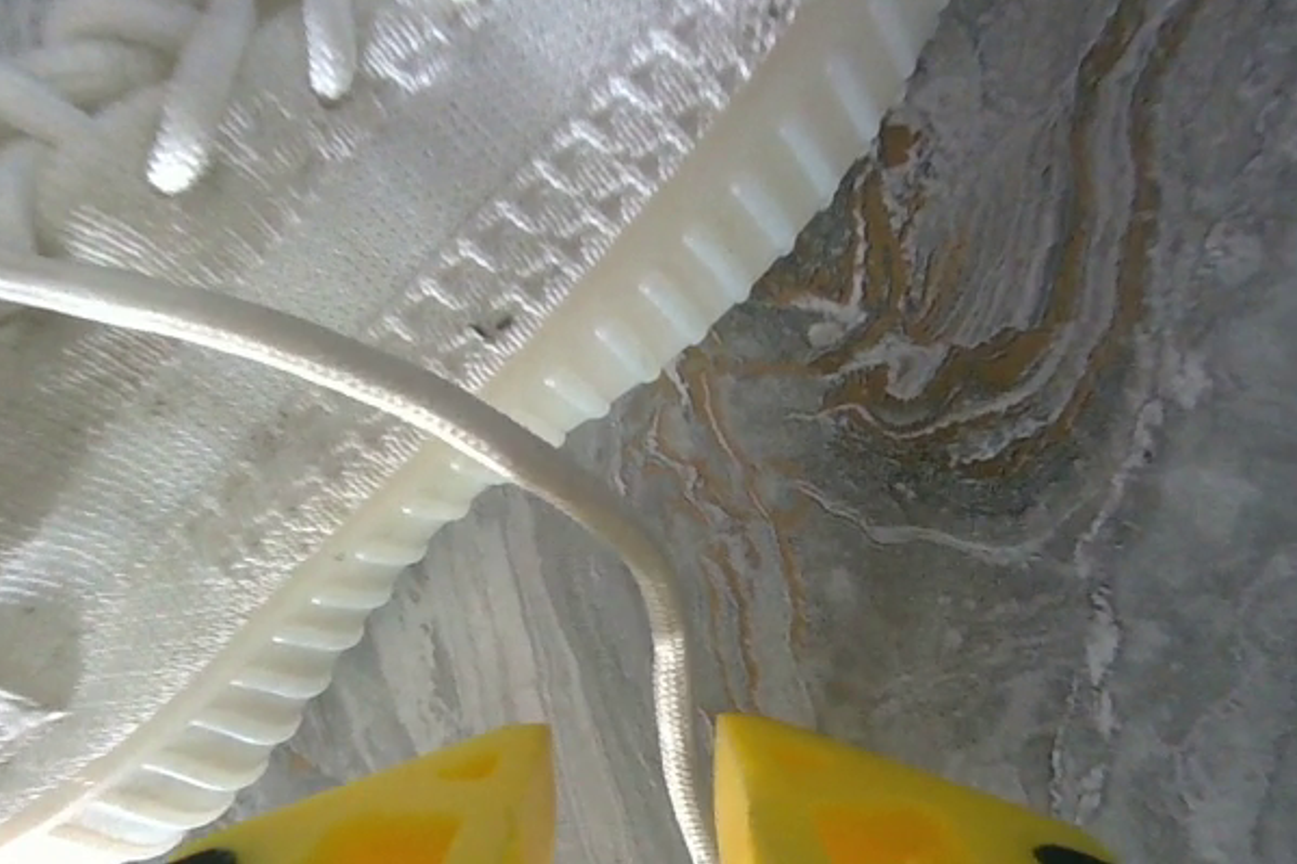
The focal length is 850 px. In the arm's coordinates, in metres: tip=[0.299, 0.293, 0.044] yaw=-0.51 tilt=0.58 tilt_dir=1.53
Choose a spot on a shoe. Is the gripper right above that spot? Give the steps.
Shoe: at (509, 152)
Going straight down, the gripper lands at: (681, 712)
Error right in the picture ≈ -0.011 m
Error up in the picture ≈ 0.068 m
Picture right, in the arm's axes = (cos(yaw), sin(yaw)) = (cos(-0.51), sin(-0.51)) = (0.873, -0.488)
Picture up, in the arm's axes = (-sin(yaw), cos(yaw)) = (0.488, 0.873)
Move = error right · picture right + error up · picture up = -0.011 · (0.873, -0.488) + 0.068 · (0.488, 0.873) = (0.024, 0.065) m
Goal = tip + move = (0.299, 0.293) + (0.024, 0.065) = (0.323, 0.358) m
Length of the move = √(0.024² + 0.065²) = 0.069 m
Lined up (within 0.02 m)? 0.069 ≥ 0.02, so no
